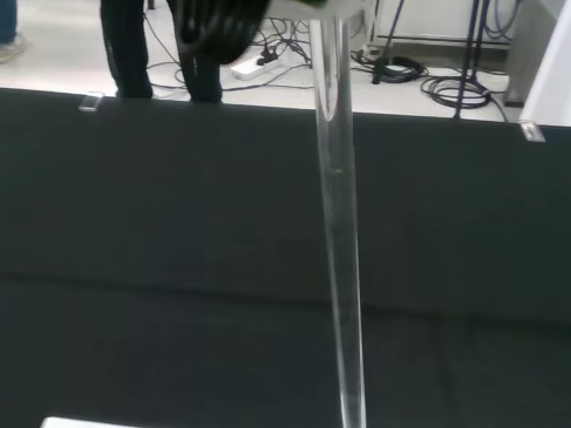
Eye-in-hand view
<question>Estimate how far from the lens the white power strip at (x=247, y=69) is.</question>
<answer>2671 mm.</answer>
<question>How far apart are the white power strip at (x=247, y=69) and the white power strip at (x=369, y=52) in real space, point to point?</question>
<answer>530 mm.</answer>
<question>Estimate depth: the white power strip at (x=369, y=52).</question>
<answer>2843 mm.</answer>
